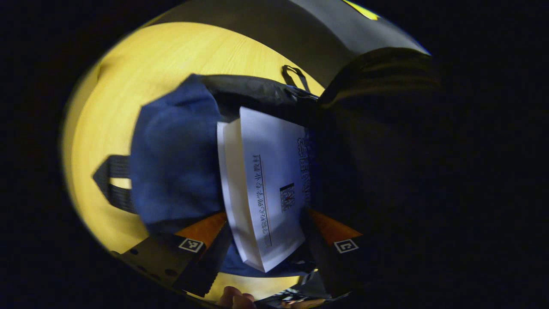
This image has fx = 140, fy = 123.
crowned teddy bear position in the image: Not in the image.
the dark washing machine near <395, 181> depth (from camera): No dark washing machine in view.
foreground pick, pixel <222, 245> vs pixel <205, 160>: Pixel <222, 245>.
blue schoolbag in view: Yes.
